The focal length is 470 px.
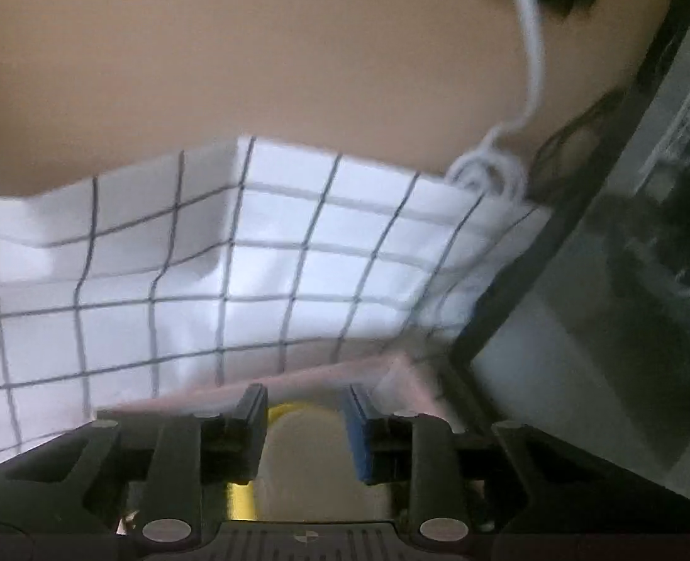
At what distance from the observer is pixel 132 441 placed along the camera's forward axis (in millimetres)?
83

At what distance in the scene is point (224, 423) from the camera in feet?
0.325

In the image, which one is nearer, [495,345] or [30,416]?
[30,416]

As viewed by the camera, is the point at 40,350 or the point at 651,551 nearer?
the point at 651,551

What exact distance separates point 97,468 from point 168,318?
0.730 feet

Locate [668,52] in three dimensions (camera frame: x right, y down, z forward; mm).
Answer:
(199, -135, 209)

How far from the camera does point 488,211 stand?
0.298 meters

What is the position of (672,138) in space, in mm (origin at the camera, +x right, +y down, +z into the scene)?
(208, -88, 234)

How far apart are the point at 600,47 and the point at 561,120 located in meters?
0.073

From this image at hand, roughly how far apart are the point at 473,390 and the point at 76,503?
0.352m

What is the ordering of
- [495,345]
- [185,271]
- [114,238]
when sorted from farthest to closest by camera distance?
1. [495,345]
2. [185,271]
3. [114,238]

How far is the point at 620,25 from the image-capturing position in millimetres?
287

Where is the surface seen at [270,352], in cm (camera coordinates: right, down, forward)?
(-5.3, 5.1, 33.1)

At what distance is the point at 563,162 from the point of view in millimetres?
375

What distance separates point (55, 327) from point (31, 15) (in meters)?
0.167

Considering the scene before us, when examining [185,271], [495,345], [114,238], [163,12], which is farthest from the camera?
[495,345]

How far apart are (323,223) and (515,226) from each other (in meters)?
0.135

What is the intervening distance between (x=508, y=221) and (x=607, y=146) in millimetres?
87

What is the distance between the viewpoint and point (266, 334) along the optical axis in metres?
0.324

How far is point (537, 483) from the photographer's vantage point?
0.070 metres

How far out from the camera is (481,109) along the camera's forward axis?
11.93 inches

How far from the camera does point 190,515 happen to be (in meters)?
0.061
